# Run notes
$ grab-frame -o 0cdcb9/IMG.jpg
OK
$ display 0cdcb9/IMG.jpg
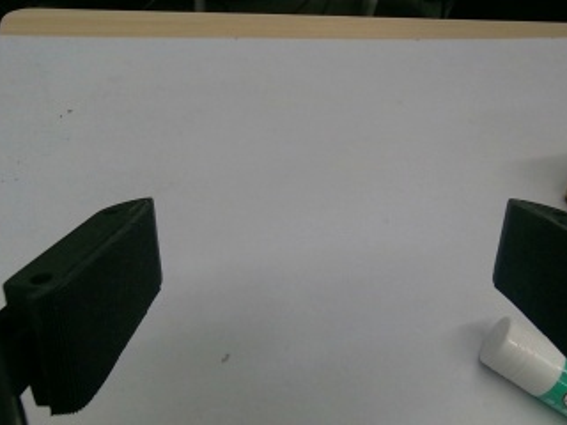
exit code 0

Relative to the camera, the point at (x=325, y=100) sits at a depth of 32 centimeters.
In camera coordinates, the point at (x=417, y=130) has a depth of 31 centimeters.
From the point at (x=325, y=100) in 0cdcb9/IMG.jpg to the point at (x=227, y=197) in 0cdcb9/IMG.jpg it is 13 centimeters.
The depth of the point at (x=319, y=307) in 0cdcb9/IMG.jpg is 19 centimeters.
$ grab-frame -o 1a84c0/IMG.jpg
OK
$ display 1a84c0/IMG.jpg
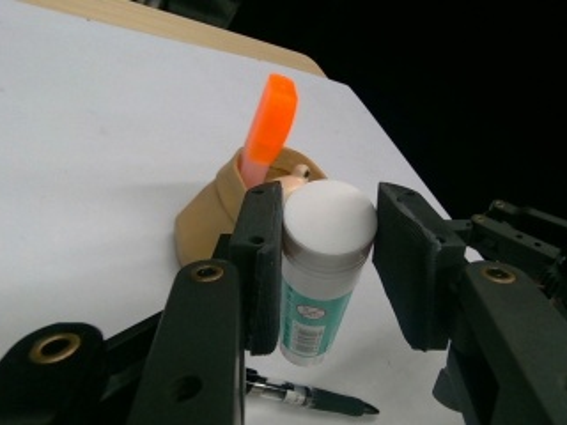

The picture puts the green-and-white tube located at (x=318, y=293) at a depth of 11 centimeters.
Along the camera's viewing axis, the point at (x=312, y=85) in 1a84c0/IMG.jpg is 54 centimeters out.
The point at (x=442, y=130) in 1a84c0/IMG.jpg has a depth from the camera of 97 centimeters.
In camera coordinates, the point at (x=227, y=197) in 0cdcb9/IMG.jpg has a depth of 23 centimeters.
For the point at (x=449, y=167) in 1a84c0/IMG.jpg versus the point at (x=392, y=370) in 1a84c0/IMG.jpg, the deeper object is the point at (x=449, y=167) in 1a84c0/IMG.jpg.
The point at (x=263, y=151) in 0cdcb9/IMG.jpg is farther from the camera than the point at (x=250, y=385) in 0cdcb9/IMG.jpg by 10 centimeters.
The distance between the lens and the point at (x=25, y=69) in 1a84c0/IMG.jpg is 28 centimeters.
